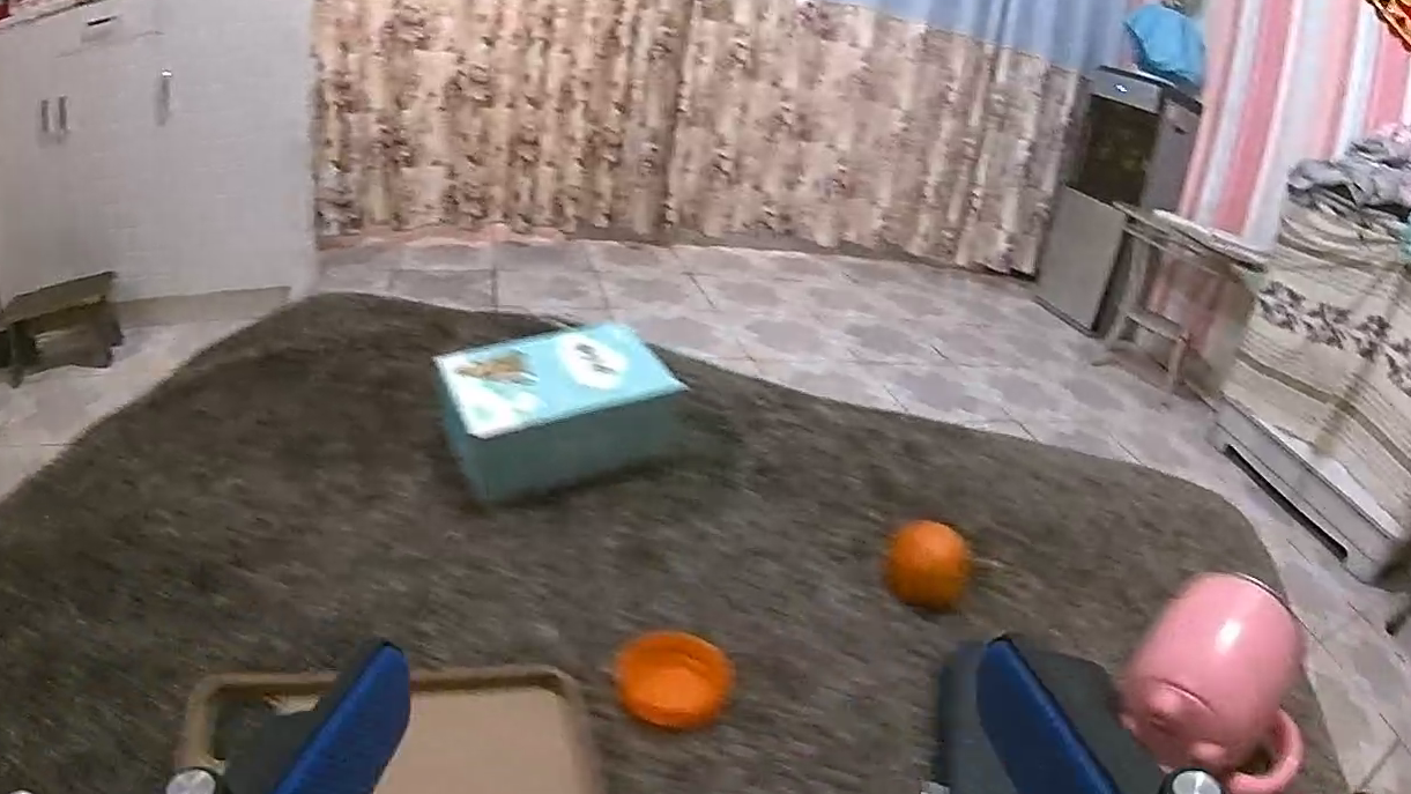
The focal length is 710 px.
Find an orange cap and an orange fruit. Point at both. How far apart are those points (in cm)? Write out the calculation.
Orange cap: at (675, 681), depth ≈ 26.0 cm
Orange fruit: at (925, 565), depth ≈ 30.4 cm
Offset in the image plane ≈ 11.6 cm
Depth offset = 30.4 − 26.0 = 4.4 cm
Distance = √(offset in the image plane² + depth offset²) = √(11.6² + 4.4²) = 12.4 cm
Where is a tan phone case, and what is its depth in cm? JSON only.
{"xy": [467, 774], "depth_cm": 21.3}
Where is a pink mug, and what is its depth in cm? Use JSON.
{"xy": [1215, 687], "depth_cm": 20.8}
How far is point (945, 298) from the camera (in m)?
2.374
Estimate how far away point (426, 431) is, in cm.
37.1
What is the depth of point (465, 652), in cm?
26.1
